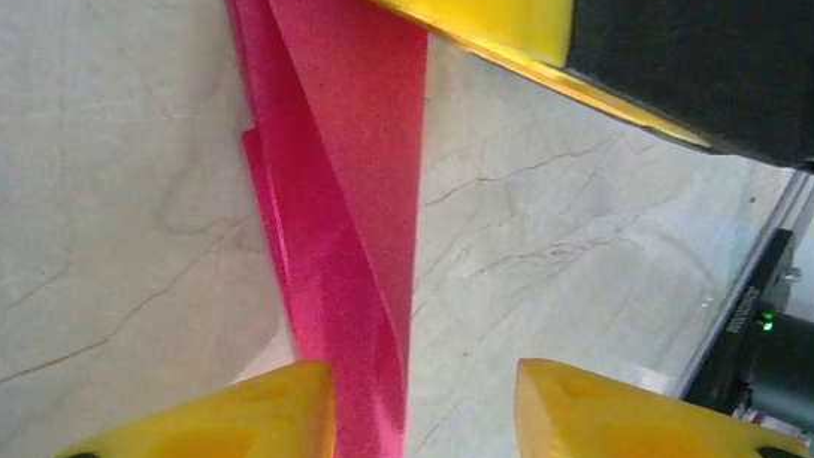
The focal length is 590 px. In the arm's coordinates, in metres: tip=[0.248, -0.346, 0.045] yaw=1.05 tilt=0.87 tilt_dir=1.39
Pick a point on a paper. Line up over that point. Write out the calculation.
Paper: at (332, 66)
Where the gripper would land: (334, 347)
Error right in the image ≈ 0.001 m
Error up in the image ≈ 0.050 m
Image right, in the arm's axes = (cos(yaw), sin(yaw)) = (cos(1.05), sin(1.05)) = (0.498, 0.867)
Image up, in the arm's axes = (-sin(yaw), cos(yaw)) = (-0.867, 0.498)
Move = error right × image right + error up × image up = 0.001 × (0.498, 0.867) + 0.050 × (-0.867, 0.498) = (-0.043, 0.026) m
Target = tip + move = (0.248, -0.346) + (-0.043, 0.026) = (0.205, -0.320) m
Length of the move = √((-0.043)² + 0.026²) = 0.050 m
Lined up to begin with (within 0.02 m)? 0.050 ≥ 0.02, so no
